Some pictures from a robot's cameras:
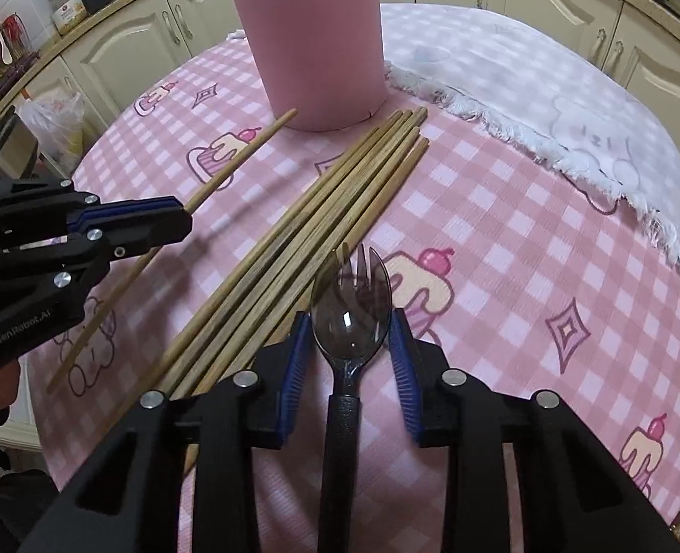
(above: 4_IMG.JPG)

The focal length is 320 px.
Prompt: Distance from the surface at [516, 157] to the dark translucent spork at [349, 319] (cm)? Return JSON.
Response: {"estimate_cm": 13.1}

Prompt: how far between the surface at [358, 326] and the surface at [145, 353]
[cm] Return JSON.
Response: {"estimate_cm": 11.1}

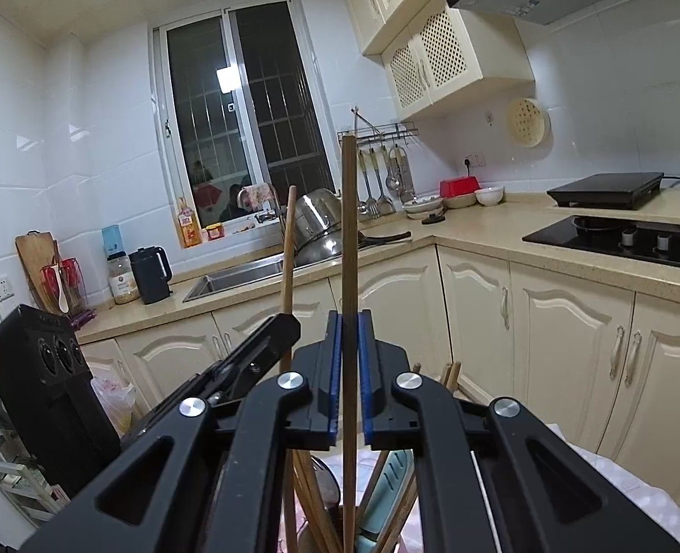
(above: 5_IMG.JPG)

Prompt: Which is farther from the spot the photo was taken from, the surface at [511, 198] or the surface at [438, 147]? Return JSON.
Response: {"estimate": "surface at [438, 147]"}

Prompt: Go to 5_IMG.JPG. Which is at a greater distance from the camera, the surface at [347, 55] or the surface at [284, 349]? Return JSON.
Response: {"estimate": "surface at [347, 55]"}

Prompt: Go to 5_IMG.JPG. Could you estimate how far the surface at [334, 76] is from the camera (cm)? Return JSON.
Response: {"estimate_cm": 146.9}

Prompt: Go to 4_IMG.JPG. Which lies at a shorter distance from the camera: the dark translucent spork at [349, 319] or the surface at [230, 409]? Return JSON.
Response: {"estimate": "surface at [230, 409]"}

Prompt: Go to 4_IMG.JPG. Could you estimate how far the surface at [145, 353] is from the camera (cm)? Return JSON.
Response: {"estimate_cm": 13.8}

